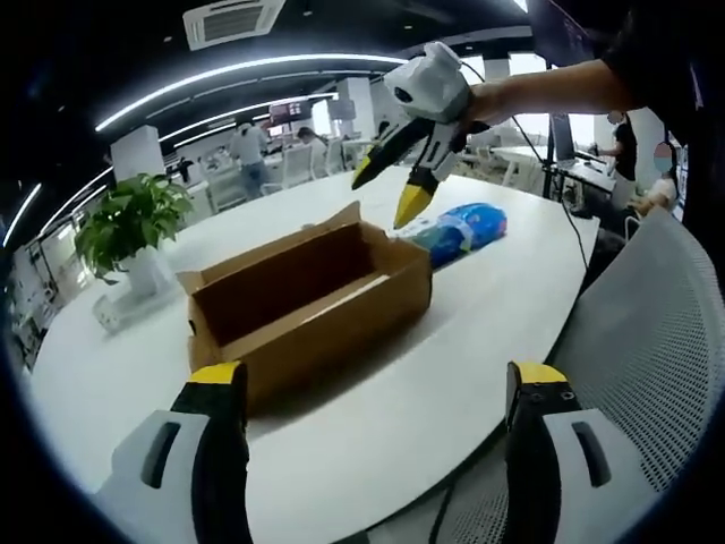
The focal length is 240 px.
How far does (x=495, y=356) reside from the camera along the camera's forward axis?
0.24 m

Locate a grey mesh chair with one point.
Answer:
[657, 351]

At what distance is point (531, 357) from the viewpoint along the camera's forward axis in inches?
8.96

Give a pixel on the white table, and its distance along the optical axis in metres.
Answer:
(499, 300), 0.318 metres

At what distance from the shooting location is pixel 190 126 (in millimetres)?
4049

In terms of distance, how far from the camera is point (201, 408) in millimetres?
59

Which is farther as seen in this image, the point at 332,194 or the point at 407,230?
the point at 332,194

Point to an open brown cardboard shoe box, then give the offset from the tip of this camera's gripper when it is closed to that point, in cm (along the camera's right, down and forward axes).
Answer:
(306,297), offset (-9.9, 0.0, 23.6)

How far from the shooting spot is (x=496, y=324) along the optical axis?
28.2 centimetres

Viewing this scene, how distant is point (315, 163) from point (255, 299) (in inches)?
101.86

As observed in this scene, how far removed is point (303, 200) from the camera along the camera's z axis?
2.860 ft

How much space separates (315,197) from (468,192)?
558 mm

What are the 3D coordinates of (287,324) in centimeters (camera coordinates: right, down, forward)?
(-12.2, 8.6, 32.3)

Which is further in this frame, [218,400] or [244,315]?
[244,315]

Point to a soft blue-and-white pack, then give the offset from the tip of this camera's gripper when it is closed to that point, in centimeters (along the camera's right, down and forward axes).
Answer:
(462, 230), offset (16.7, -11.2, 29.1)

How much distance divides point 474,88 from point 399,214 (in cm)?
18.3

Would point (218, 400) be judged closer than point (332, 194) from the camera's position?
Yes

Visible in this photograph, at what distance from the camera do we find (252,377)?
0.19 m

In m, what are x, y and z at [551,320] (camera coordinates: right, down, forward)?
(0.253, 0.079, 0.266)

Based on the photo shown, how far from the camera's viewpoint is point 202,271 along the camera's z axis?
38.4 centimetres

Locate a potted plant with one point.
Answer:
(127, 221)

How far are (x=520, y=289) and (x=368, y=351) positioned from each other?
253 mm
